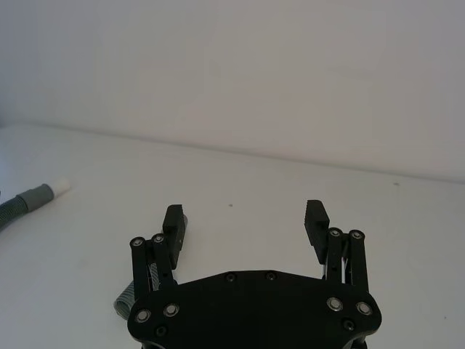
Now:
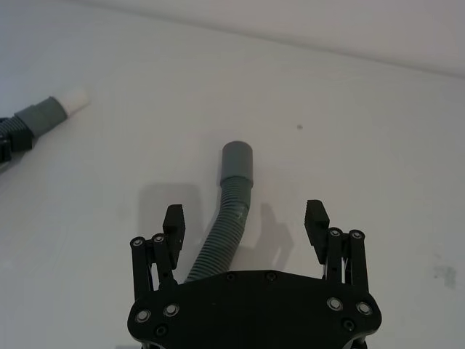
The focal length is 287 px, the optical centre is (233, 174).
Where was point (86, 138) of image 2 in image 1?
[65, 213]
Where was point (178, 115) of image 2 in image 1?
[138, 197]
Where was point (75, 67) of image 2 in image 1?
[68, 168]
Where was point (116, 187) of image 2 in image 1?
[80, 243]
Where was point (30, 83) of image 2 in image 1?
[32, 179]
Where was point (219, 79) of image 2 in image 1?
[174, 174]
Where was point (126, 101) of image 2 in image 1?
[101, 189]
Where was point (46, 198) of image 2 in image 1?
[24, 251]
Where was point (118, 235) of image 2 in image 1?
[73, 273]
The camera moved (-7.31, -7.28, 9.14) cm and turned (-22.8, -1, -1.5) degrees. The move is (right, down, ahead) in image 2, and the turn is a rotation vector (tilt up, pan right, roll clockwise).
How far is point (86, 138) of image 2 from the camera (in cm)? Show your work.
Match in image 1: (65, 213)
Lens distortion: small
Without the rotation = (65, 213) rotated by (22.8, 1, 1.5) degrees = (67, 92)
Disparity in y = 92 - 138 = -46 px
Pixels from centre = 92 - 174 = -82 px
Depth = (focal length · move down - pixels from centre · move ahead) / disparity = (287 · (-7.28) - (-82) · 9.14) / (-46) = (-2089.36 - (-749.48)) / (-46) = -1339.88 / (-46) = 29.1 cm
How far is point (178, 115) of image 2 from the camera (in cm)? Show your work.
Match in image 1: (138, 197)
Lens distortion: small
Without the rotation = (138, 197) rotated by (22.8, 1, 1.5) degrees = (140, 77)
Disparity in x = 140 - 178 = -38 px
Pixels from centre = 140 - 233 = -93 px
Depth = (focal length · move right - pixels from centre · move ahead) / disparity = (287 · (-7.31) - (-93) · 9.14) / (-38) = (-2097.97 - (-850.02)) / (-38) = -1247.95 / (-38) = 32.8 cm
